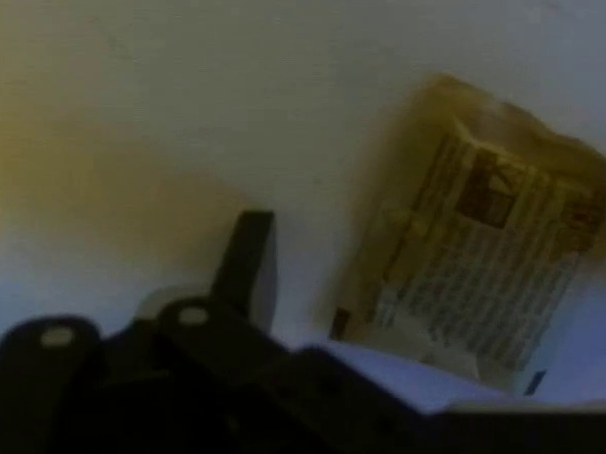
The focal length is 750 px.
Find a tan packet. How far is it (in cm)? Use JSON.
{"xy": [507, 212], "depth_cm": 15.4}
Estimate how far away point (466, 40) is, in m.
0.15
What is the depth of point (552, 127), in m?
0.15
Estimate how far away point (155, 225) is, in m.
0.16
